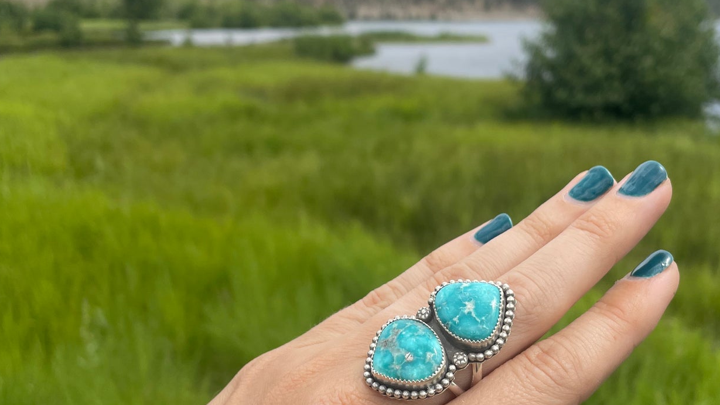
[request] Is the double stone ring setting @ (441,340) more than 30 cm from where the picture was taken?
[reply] no
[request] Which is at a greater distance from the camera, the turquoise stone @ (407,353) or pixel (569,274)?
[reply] Pixel (569,274), I'd say.
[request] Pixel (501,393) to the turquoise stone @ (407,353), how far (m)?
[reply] Close to 0.024 m.
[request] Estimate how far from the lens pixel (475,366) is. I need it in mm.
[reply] I'd say 184 mm.
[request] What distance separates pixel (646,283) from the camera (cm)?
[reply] Estimated at 20.4 cm.
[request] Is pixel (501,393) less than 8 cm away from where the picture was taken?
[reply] no
